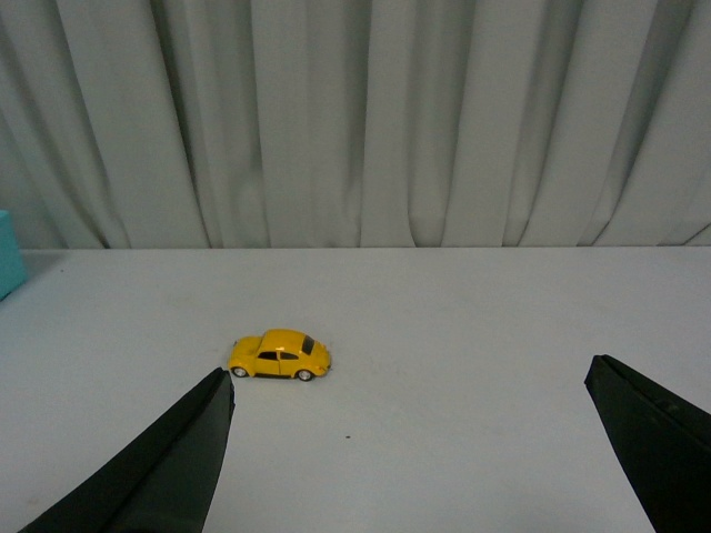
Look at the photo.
What's the z-distance of the spot at pixel (71,224) from the camera? Tell me briefly.
The depth of the spot at pixel (71,224) is 61 centimeters.

What's the z-distance of the spot at pixel (403,249) from the camera? Tell me briefly.
The depth of the spot at pixel (403,249) is 71 centimeters.

What's the z-distance of the spot at pixel (122,38) from the camera? Tell me briefly.
The depth of the spot at pixel (122,38) is 48 centimeters.

What's the z-distance of the spot at pixel (408,448) from the camera? Tell me briefly.
The depth of the spot at pixel (408,448) is 38 centimeters.

What's the z-distance of the spot at pixel (651,364) from the camera? Tell me briefly.
The depth of the spot at pixel (651,364) is 47 centimeters.

